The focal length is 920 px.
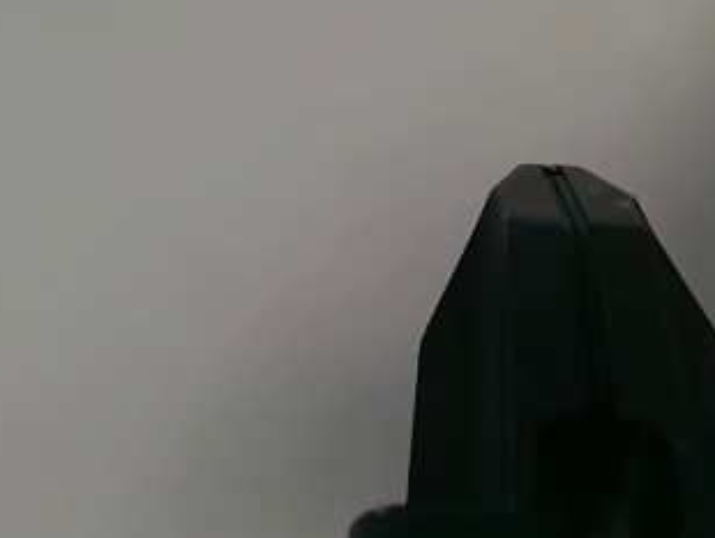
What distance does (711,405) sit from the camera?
7.2 cm

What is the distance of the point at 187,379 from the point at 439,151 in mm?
57

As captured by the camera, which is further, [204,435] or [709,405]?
[204,435]

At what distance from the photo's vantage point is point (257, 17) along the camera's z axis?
180mm

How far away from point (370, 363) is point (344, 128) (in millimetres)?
43

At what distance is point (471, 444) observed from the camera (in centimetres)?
7.4

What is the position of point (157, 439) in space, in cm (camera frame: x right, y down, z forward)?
(-3.2, 2.8, 16.0)

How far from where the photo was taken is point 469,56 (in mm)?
160

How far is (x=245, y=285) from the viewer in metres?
0.163

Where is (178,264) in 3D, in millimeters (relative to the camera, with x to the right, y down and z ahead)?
(-31, -1, 169)

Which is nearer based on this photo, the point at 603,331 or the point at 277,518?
the point at 603,331

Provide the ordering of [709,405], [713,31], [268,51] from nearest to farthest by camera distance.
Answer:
[709,405] < [713,31] < [268,51]

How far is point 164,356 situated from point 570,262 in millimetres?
96

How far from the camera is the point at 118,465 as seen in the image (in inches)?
6.34

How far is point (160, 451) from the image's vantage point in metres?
0.159

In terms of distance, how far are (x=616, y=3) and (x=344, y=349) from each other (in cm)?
7.5

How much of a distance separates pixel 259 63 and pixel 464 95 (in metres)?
0.043

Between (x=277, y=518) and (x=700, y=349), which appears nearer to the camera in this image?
(x=700, y=349)

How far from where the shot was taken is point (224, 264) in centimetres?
16.6

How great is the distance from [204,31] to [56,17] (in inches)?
1.50

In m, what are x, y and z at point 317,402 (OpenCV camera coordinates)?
(-0.006, 0.021, 0.151)

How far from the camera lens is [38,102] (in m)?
0.194

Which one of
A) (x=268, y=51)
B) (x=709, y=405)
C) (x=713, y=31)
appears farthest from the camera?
(x=268, y=51)
